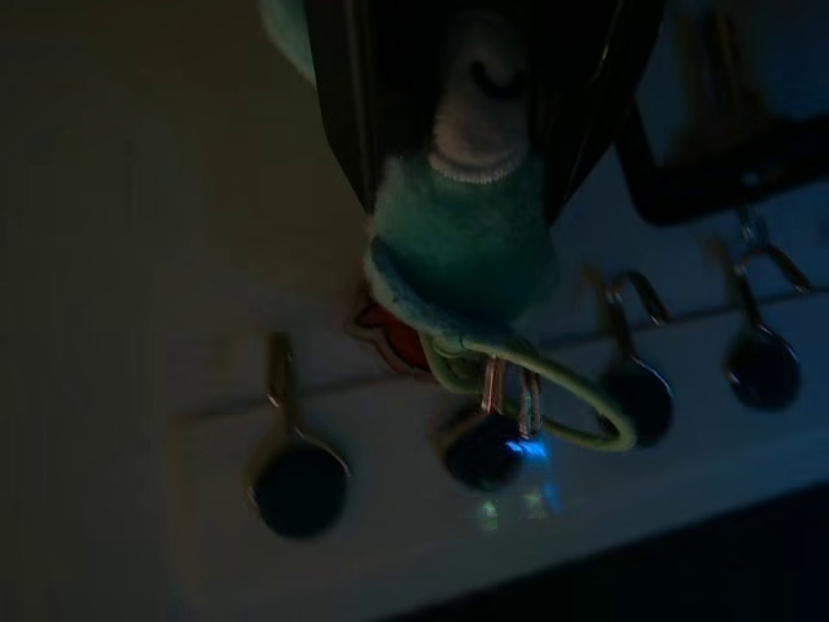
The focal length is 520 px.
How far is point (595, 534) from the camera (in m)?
0.13
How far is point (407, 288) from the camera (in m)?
0.08
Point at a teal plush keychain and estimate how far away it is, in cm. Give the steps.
Location: (459, 262)
Edges: (370, 283), (545, 232)
Apparent span = √((545 - 370)² + (283 - 232)²) = 182 px
Actual span ≈ 2.8 cm
Distance from the camera = focal length · actual span / apparent span = 520 · 2.8 / 182 = 8.0 cm
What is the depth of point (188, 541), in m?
0.10
